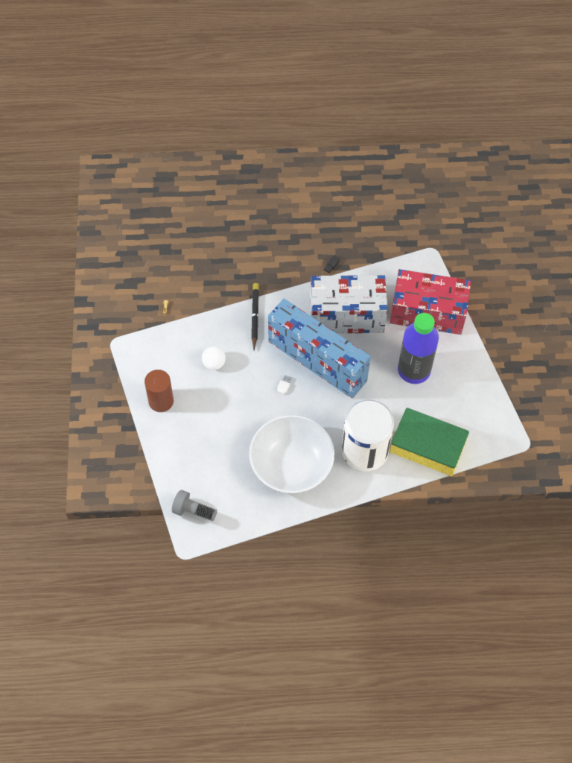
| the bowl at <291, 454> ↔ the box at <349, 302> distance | 0.3 m |
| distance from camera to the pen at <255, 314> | 2.0 m |
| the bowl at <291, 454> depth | 1.9 m |
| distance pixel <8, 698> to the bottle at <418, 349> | 1.1 m |
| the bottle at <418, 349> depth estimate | 1.9 m |
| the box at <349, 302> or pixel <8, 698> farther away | Pixel <8, 698> |
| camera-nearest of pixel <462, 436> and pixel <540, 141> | Pixel <462, 436> |
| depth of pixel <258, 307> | 2.0 m |
